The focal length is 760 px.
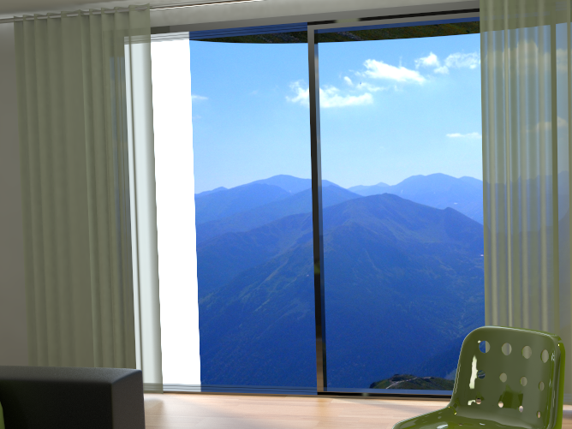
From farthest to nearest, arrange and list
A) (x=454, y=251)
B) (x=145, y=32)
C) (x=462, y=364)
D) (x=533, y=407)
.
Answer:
1. (x=454, y=251)
2. (x=145, y=32)
3. (x=462, y=364)
4. (x=533, y=407)

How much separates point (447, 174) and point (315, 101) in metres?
6.19

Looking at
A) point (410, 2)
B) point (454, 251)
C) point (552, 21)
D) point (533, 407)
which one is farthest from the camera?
point (454, 251)

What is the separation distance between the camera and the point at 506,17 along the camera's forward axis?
14.6 ft

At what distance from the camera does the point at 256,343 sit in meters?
11.1

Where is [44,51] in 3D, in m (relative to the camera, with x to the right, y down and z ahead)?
(-1.63, -1.10, 5.35)

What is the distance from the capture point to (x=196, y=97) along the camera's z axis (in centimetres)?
1094

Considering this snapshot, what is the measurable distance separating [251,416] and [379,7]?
265cm

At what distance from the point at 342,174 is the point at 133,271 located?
6.28 m

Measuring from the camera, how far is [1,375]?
291 centimetres

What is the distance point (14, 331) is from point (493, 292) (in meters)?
3.39

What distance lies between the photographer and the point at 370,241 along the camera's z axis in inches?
434

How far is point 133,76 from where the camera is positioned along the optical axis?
5.12 meters

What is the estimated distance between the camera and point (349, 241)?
11087 millimetres

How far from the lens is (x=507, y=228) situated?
4486 millimetres

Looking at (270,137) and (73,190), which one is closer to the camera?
(73,190)

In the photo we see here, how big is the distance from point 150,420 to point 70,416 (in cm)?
182

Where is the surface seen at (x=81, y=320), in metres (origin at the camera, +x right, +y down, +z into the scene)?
(-1.39, 0.73, 5.27)

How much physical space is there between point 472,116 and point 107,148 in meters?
6.75

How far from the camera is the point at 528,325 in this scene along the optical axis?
4417 millimetres

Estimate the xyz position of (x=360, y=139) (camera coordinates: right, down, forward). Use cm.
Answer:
(108, -110, 1106)

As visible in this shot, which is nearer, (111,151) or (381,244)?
(111,151)

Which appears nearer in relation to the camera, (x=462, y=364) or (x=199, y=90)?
(x=462, y=364)
